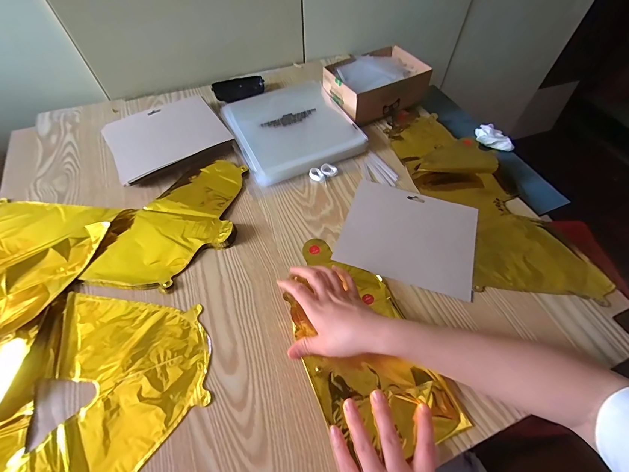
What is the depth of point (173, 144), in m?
0.54
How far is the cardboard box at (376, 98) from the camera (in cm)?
61.2
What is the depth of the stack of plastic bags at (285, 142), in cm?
57.3
